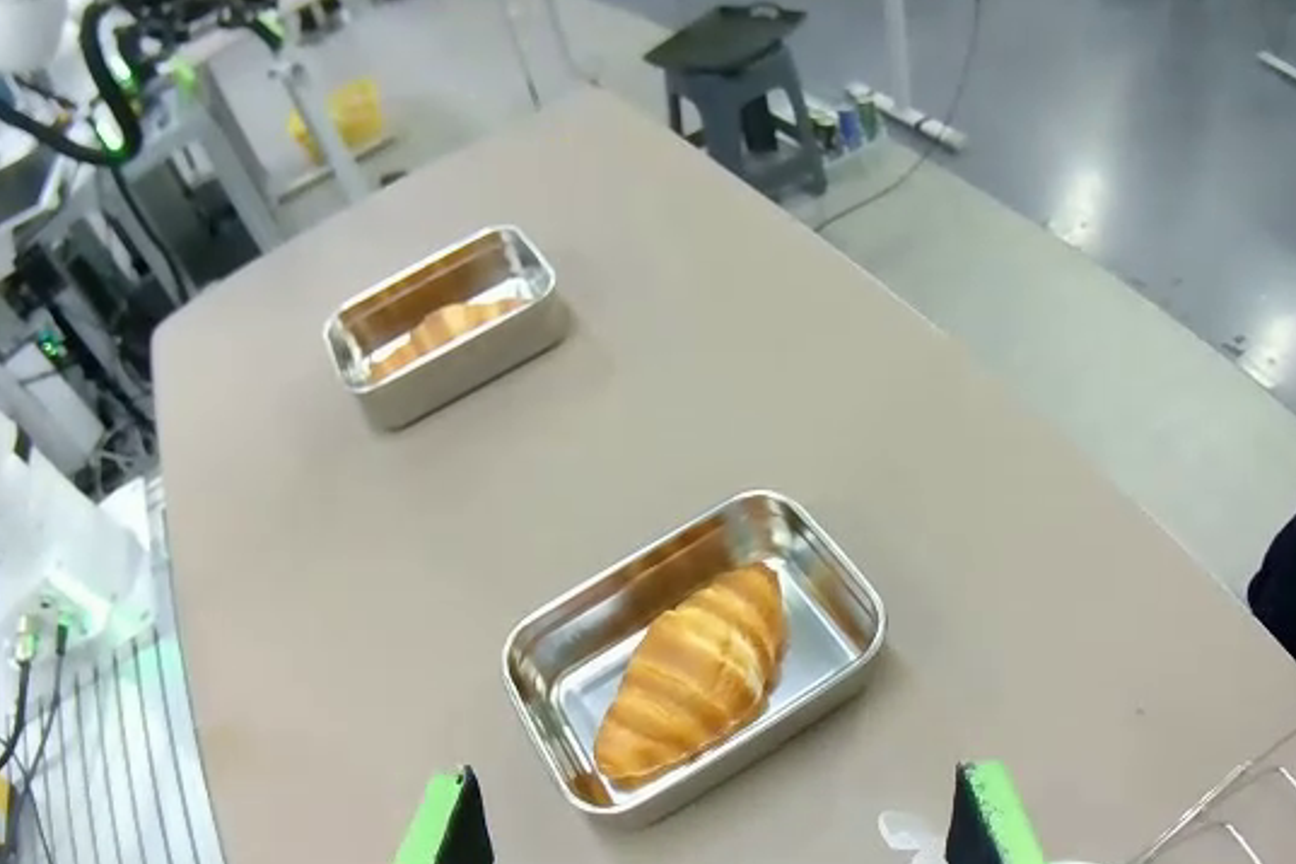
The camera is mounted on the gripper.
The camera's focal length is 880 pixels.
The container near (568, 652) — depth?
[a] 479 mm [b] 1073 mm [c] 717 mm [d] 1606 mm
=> [a]
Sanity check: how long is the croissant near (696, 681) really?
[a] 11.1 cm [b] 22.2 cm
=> [a]
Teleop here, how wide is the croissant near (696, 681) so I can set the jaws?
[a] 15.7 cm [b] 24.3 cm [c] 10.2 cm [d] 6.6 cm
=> [d]
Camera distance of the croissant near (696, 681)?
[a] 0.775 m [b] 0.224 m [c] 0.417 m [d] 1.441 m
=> [c]
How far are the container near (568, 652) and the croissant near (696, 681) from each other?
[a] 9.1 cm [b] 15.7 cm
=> [a]
